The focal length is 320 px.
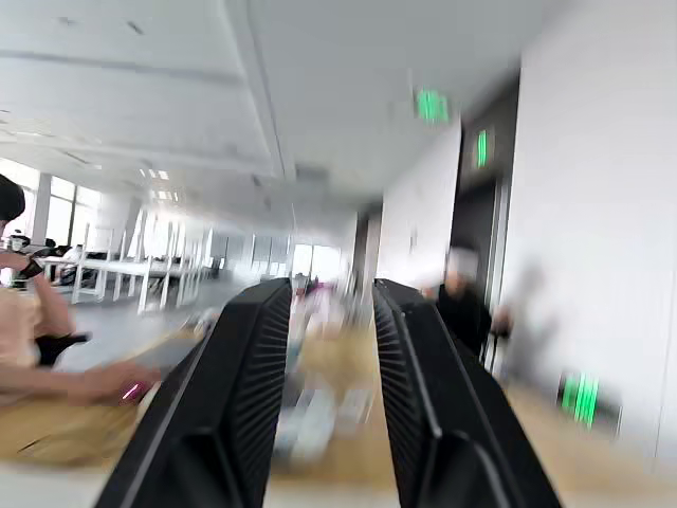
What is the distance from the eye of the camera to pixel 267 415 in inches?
2.64

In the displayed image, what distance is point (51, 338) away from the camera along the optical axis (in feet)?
3.186

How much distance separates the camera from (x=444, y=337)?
0.064 m

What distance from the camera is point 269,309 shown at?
0.236 feet

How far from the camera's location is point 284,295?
82 millimetres

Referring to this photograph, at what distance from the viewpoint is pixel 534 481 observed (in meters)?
0.046

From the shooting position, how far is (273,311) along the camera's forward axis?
0.245 ft

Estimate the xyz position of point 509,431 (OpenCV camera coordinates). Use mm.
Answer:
(27, 26, 53)

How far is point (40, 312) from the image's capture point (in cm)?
94.7

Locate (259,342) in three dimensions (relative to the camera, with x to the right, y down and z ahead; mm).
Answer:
(-17, 15, 66)

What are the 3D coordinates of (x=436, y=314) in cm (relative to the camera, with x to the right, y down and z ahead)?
(2.0, 0.9, 6.9)

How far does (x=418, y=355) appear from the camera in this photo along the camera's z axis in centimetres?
6.0
